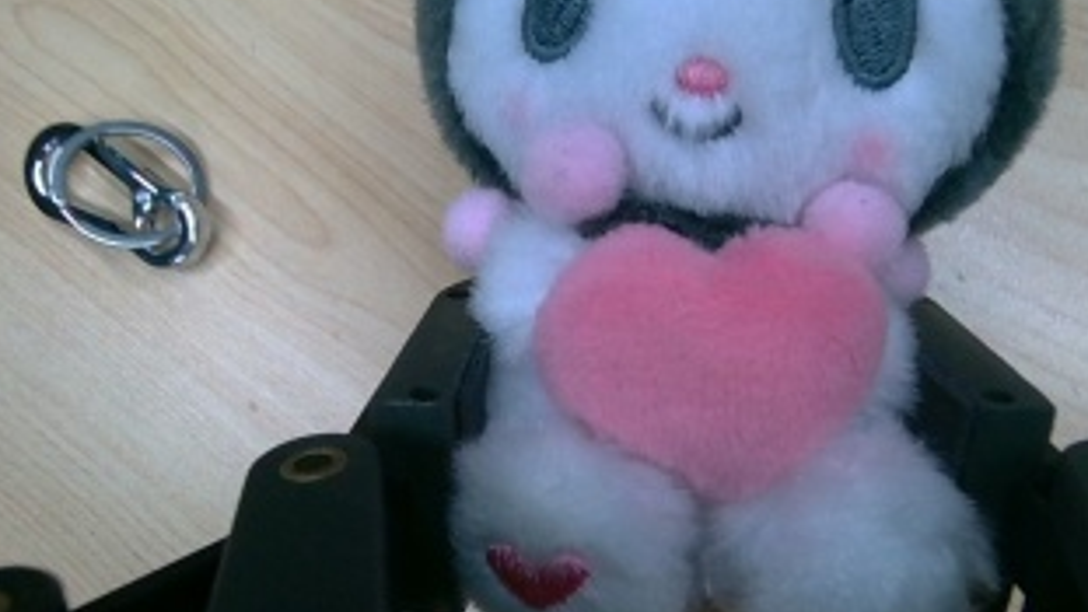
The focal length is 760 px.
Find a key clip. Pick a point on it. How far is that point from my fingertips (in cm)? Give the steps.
Where the fingertips would meet: at (674, 351), depth ~ 11.2 cm
Key clip: at (166, 236), depth ~ 16.9 cm
Forward = object depth - fingertip depth = 16.9 - 11.2 = 5.7 cm
Right of the fingertips ~ -10.9 cm
Down from the fingertips ~ -2.2 cm
Distance = sqrt(forward**2 + right**2 + down**2) = sqrt(5.7**2 + (-10.9)**2 + (-2.2)**2) = 12.5 cm
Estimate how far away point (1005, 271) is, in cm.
16.4
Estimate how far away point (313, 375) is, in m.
0.171
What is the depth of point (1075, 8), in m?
0.171
